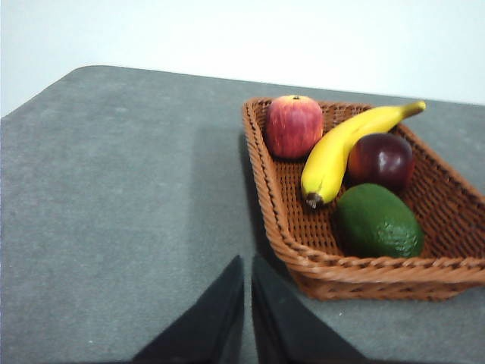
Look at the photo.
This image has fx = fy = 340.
Query: From which side should air be blown at the wicker basket seen at (447, 206) to move it toward the photo's middle, right or left?
A: right
B: left
Result: A
Query: To line the red apple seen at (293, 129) up vertically with the avocado in the picture, must the red apple slide to the right?
A: no
B: yes
Result: B
Query: A gripper starting at the camera moves straight at a fixed speed. Which of the red apple or the avocado takes more time to reach?
A: the red apple
B: the avocado
Result: A
Query: On the horizontal interval spanning the centers of the avocado and the red apple, which end, right or left, is the red apple at?
A: right
B: left
Result: B
Query: To slide the banana to the horizontal centre of the photo, which way should it move, right or left?
A: right
B: left
Result: B
Query: With y measured upward from the image's bottom edge, which of the red apple or the avocado comes first when sorting by y ascending?
A: the avocado
B: the red apple
Result: A
